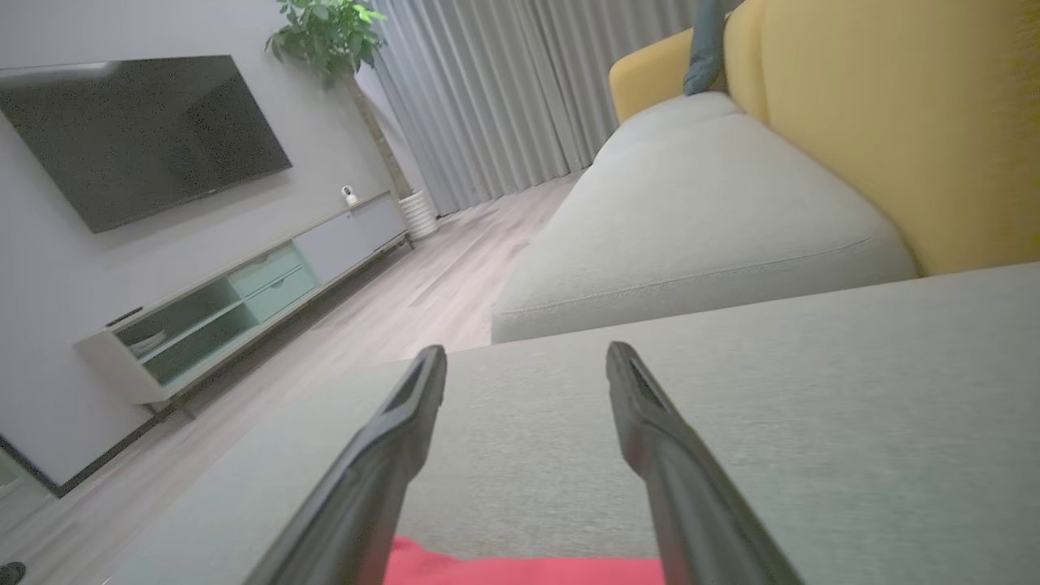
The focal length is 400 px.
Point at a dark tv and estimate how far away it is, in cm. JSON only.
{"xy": [139, 129], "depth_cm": 192.2}
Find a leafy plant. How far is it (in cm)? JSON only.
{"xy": [324, 32], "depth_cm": 278.0}
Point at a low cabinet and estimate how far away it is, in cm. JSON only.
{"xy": [243, 301], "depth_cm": 204.5}
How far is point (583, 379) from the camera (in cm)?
32.3
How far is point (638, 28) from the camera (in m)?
2.992
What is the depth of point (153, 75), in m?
2.007
